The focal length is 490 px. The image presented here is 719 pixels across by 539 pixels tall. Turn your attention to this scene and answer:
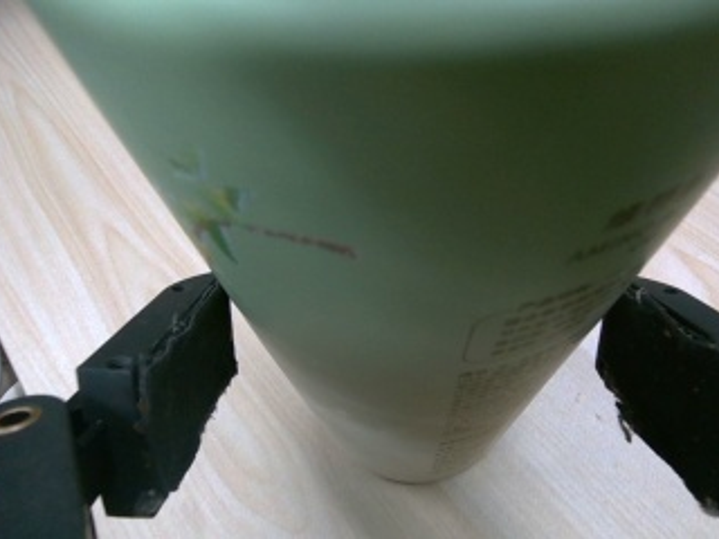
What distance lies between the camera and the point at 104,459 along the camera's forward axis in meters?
0.067

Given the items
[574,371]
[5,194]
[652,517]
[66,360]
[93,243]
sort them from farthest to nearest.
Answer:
[5,194]
[93,243]
[66,360]
[574,371]
[652,517]

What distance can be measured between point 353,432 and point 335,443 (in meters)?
0.066

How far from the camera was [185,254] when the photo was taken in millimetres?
239

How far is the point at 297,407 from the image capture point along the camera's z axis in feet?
0.641

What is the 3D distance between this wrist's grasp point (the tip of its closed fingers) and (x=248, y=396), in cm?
11.5

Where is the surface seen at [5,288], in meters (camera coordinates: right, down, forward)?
(-0.171, 0.009, 0.238)

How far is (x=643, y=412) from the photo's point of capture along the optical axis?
0.082m

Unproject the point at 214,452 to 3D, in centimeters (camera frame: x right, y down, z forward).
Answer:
(-5.6, 7.1, 19.0)

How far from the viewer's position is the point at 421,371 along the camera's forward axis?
0.067m

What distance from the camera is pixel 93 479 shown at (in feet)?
0.213

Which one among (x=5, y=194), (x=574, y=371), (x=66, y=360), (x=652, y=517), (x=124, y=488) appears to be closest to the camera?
(x=124, y=488)

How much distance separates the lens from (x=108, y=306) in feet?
0.748

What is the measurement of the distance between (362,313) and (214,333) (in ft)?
0.135

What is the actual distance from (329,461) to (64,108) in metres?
0.270

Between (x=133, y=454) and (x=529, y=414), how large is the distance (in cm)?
15.7

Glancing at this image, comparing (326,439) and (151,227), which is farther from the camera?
(151,227)

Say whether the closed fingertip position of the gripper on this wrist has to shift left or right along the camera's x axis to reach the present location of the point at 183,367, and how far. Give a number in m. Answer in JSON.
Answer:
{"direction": "left", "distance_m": 0.039}

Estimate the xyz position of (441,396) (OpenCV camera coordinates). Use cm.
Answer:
(1.3, 1.9, 7.5)

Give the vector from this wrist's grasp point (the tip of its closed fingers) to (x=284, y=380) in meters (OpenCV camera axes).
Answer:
(-0.043, 0.039, 0.089)

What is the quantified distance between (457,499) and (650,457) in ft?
0.241

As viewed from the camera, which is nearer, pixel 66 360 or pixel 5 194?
pixel 66 360

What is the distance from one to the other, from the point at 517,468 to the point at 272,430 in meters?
0.094

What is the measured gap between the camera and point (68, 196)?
0.266m

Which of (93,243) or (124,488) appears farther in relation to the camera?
(93,243)

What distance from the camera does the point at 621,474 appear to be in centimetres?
17.4

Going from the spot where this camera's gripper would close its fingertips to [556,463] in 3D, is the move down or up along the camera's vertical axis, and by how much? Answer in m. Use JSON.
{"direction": "down", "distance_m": 0.065}
